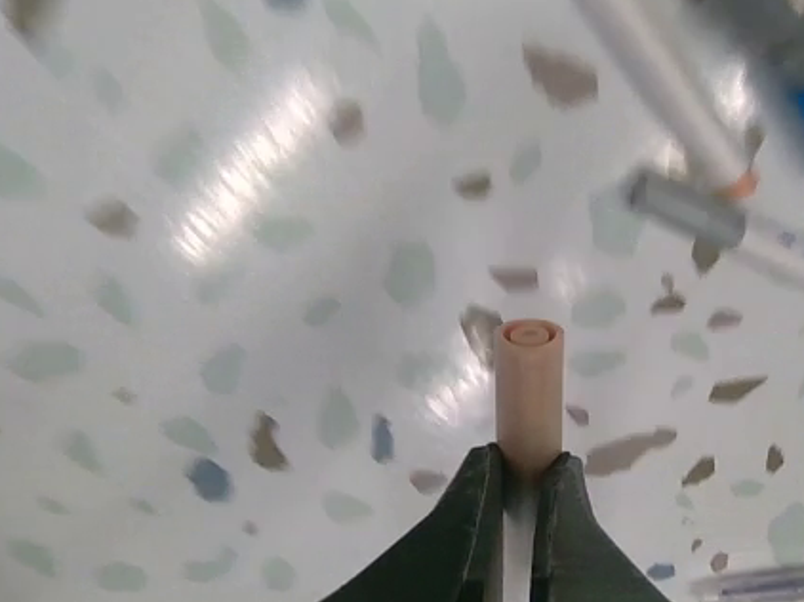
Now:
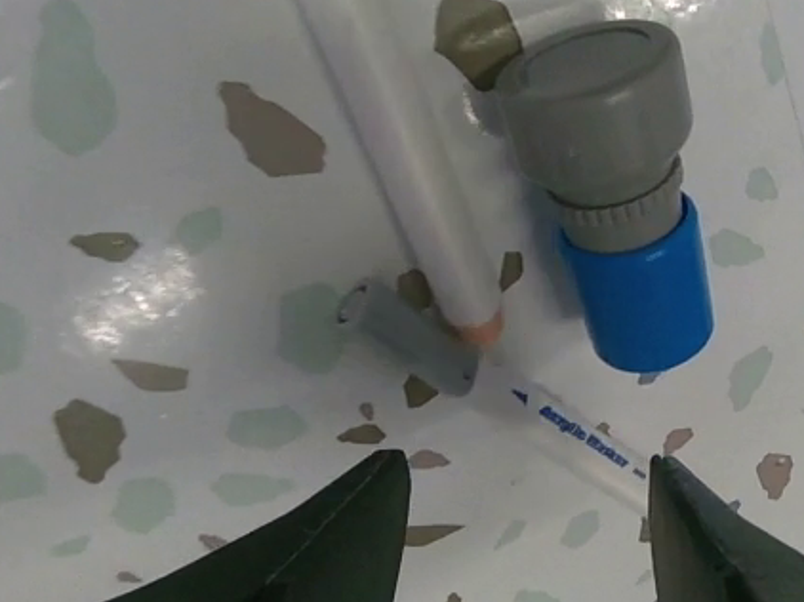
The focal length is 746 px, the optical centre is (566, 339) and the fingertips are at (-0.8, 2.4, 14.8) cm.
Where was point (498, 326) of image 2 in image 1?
[752, 182]
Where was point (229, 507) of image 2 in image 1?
[584, 379]
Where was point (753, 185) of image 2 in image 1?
out of view
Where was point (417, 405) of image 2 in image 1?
[705, 271]
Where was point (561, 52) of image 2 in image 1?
out of view
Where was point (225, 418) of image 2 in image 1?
[568, 305]
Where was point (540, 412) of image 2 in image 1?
out of view
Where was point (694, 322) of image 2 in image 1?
out of view
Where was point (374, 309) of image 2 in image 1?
[655, 193]
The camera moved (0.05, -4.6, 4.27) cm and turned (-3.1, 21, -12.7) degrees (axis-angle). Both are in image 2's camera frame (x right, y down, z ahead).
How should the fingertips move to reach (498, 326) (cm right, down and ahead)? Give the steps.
Same point in image 1: (752, 182)
Lens distortion: small
With the camera's turn undone = (752, 182) rotated by (3.1, -21, 12.7) degrees = (511, 159)
Disparity in y = 159 - 326 = -167 px
Pixels from centre = 159 - 339 = -180 px
Depth = (focal length * move down - pixels from centre * move ahead) / disparity = (746 * (-4.6) - (-180) * 4.27) / (-167) = (-3431.6 - (-768.6)) / (-167) = -2663 / (-167) = 15.9 cm
Right of the camera = (x - centre x) * depth / focal length = (498 - 566) * 15.9 / 746 = -1.4 cm
Down from the camera = (y - centre y) * depth / focal length = (326 - 339) * 15.9 / 746 = -0.3 cm
Offset = (right, down, depth) - fingertips = (-1.4, -0.3, 15.9) - (-0.8, 2.4, 14.8) = (-0.6, -2.7, 1.1) cm
Would the fingertips close on that exact spot? no
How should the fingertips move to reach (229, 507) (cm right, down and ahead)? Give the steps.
Same point in image 1: (584, 379)
Lens distortion: small
With the camera's turn undone = (584, 379) rotated by (3.1, -21, 12.7) degrees = (297, 311)
Disparity in y = 311 - 507 = -196 px
Pixels from centre = 311 - 339 = -28 px
Depth = (focal length * move down - pixels from centre * move ahead) / disparity = (746 * (-4.6) - (-28) * 4.27) / (-196) = (-3431.6 - (-119.56)) / (-196) = -3312.04 / (-196) = 16.9 cm
Right of the camera = (x - centre x) * depth / focal length = (229 - 566) * 16.9 / 746 = -7.6 cm
Down from the camera = (y - centre y) * depth / focal length = (507 - 339) * 16.9 / 746 = 3.8 cm
Offset = (right, down, depth) - fingertips = (-7.6, 3.8, 16.9) - (-0.8, 2.4, 14.8) = (-6.8, 1.4, 2.1) cm
Would the fingertips close on that exact spot? no
